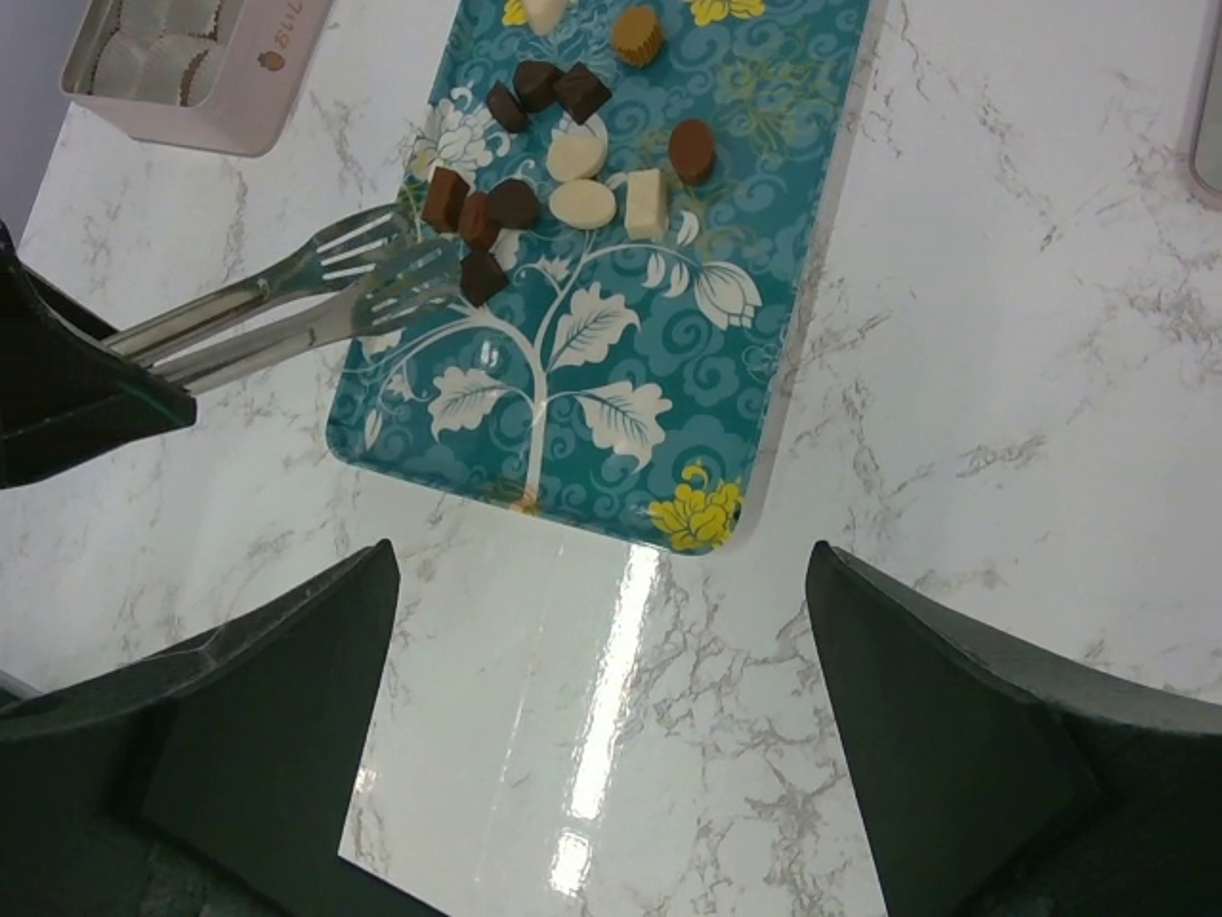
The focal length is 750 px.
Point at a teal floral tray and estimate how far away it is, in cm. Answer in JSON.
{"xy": [596, 402], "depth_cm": 41.2}
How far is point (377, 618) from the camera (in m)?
0.137
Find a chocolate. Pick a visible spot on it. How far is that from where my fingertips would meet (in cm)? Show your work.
Where the fingertips would meet: at (598, 564), depth ≈ 14.9 cm
Chocolate: at (583, 94), depth ≈ 43.8 cm
Ahead = object depth - fingertip depth = 43.8 - 14.9 = 28.9 cm
Right of the fingertips ≈ -1.3 cm
Down from the fingertips ≈ -23.7 cm
Straight-line distance = √(ahead² + right² + down²) = √(28.9² + (-1.3)² + (-23.7)²) = 37.4 cm
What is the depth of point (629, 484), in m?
0.397
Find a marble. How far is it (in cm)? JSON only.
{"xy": [604, 730], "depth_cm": 38.0}
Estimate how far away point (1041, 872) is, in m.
0.070
